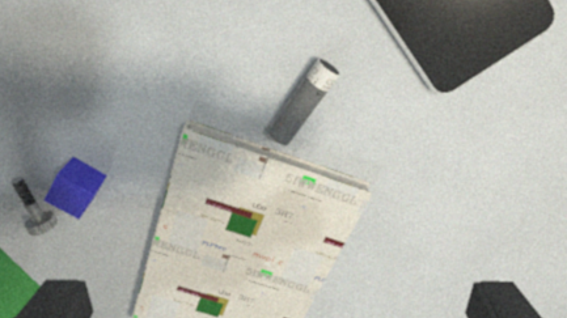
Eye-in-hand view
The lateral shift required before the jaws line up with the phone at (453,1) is 8.4 cm to the right.
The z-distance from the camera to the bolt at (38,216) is 31.4 cm.
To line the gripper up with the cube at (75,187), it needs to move 12.1 cm to the left.
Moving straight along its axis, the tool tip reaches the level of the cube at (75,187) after 14.5 cm.
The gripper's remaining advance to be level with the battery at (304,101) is 14.6 cm.
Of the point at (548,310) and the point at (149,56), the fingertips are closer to the point at (149,56).
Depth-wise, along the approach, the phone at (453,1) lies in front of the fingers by 14.7 cm.
